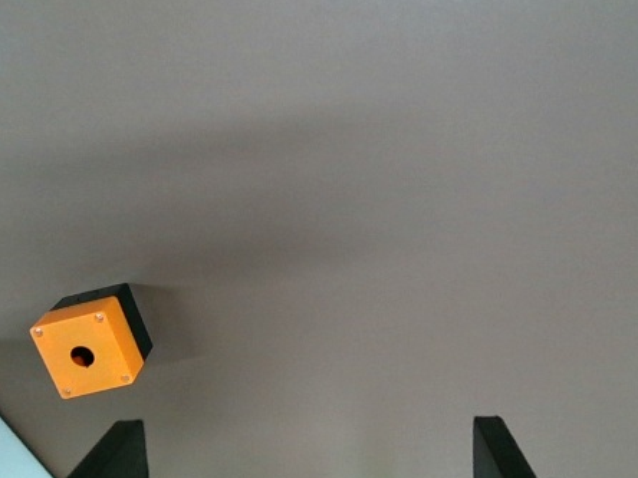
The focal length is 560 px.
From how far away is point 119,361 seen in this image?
0.52 m

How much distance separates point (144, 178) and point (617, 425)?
1.863 feet

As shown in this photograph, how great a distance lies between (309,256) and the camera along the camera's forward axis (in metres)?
0.55

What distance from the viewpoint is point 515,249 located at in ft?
1.77

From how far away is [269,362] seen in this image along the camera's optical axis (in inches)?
23.21

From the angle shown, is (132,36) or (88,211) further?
(88,211)

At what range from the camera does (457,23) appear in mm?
469

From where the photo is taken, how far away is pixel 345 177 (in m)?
0.52

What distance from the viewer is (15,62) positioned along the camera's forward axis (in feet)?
1.62

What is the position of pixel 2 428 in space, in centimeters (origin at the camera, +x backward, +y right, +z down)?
(-60.9, -33.5, 20.1)

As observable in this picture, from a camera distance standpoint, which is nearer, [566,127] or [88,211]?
[566,127]

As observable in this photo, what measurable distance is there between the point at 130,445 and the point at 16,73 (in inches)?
18.13

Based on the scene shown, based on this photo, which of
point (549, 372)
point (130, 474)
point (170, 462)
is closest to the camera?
point (130, 474)

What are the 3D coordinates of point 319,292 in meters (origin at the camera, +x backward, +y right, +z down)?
(-0.560, 0.002, 0.053)

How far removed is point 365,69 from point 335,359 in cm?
29.5

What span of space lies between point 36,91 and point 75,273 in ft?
0.58

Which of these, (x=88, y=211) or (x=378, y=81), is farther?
(x=88, y=211)

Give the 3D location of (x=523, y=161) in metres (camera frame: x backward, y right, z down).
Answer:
(-0.508, 0.192, -0.073)

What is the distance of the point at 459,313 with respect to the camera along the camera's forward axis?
564 millimetres

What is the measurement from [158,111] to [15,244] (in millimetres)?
199

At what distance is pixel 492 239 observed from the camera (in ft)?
1.76

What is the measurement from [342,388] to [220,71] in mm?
345

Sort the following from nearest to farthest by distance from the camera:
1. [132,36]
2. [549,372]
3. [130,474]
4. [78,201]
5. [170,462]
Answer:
[130,474], [132,36], [78,201], [549,372], [170,462]
